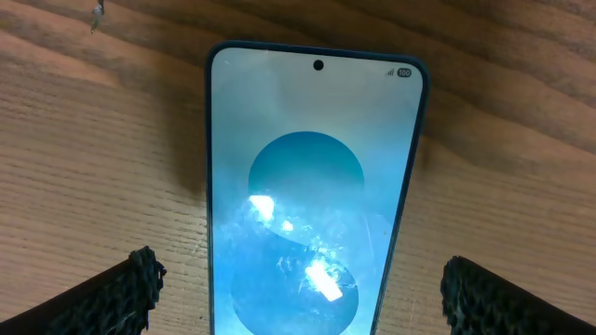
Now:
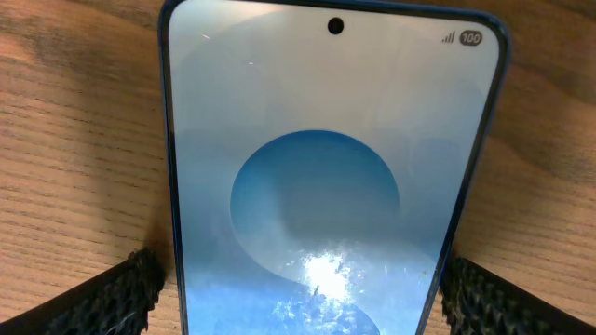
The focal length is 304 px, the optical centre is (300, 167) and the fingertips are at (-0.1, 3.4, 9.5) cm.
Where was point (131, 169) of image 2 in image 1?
[179, 159]
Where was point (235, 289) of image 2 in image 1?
[249, 248]
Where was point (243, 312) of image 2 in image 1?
[255, 267]
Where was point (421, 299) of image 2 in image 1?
[383, 253]
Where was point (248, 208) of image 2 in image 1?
[260, 185]
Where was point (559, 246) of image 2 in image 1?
[484, 216]
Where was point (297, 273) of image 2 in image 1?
[294, 235]
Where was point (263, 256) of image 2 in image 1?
[270, 221]
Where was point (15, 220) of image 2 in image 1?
[90, 198]
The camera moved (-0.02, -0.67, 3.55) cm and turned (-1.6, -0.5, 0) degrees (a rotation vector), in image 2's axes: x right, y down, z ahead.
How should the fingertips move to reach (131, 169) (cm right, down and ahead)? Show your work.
Same point in image 1: (179, 159)
Lens distortion: small
Corrected for the turn = (179, 159) rotated by (1.6, 0.5, 0) degrees = (182, 151)
Shift in x = 182 − 131 = 51 px
Pixels from centre = 182 − 300 = -118 px
Depth = (focal length × move right − pixels from centre × move ahead) ÷ shift = (304 × (-0.02) − (-118) × 3.55) ÷ 51 = (-6.08 − (-418.9)) ÷ 51 = 412.82 ÷ 51 = 8.1 cm
Right of the camera = (x − centre x) × depth ÷ focal length = (131 − 300) × 8.1 ÷ 304 = -4.5 cm
Down from the camera = (y − centre y) × depth ÷ focal length = (169 − 167) × 8.1 ÷ 304 = 0.1 cm
Offset = (right, down, depth) − fingertips = (-4.5, 0.1, 8.1) − (-0.1, 3.4, 9.5) = (-4.4, -3.3, -1.4) cm
Between the fingers? no
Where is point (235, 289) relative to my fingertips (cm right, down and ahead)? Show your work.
Same point in image 1: (249, 248)
Lens distortion: small
Corrected for the turn = (249, 248) rotated by (1.6, 0.5, 0) degrees = (252, 239)
Shift in y = 239 − 289 = -50 px
Pixels from centre = 239 − 167 = 72 px
Depth = (focal length × move down − pixels from centre × move ahead) ÷ shift = (304 × (-0.67) − 72 × 3.55) ÷ (-50) = (-203.68 − 255.6) ÷ (-50) = -459.28 ÷ (-50) = 9.2 cm
Right of the camera = (x − centre x) × depth ÷ focal length = (235 − 300) × 9.2 ÷ 304 = -2.0 cm
Down from the camera = (y − centre y) × depth ÷ focal length = (289 − 167) × 9.2 ÷ 304 = 3.7 cm
Offset = (right, down, depth) − fingertips = (-2.0, 3.7, 9.2) − (-0.1, 3.4, 9.5) = (-1.9, 0.3, -0.3) cm
Between the fingers? yes
